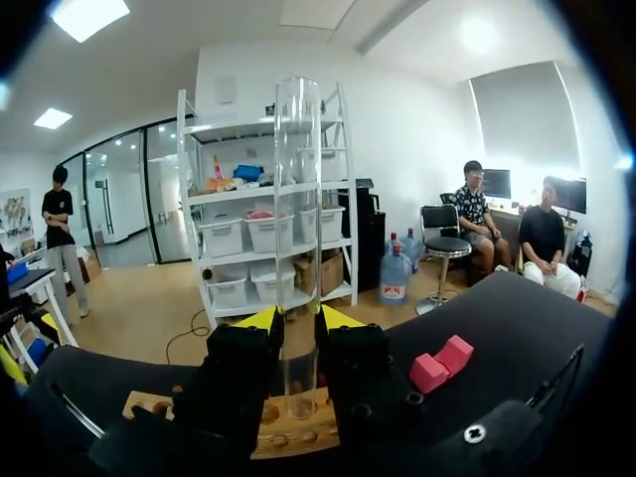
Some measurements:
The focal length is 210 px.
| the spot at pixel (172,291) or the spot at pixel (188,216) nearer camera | The spot at pixel (188,216). |
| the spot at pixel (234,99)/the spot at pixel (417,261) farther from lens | The spot at pixel (417,261). |
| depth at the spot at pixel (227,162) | 1.63 meters. |
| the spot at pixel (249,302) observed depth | 1.46 meters. |
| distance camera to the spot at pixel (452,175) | 2.12 meters. |
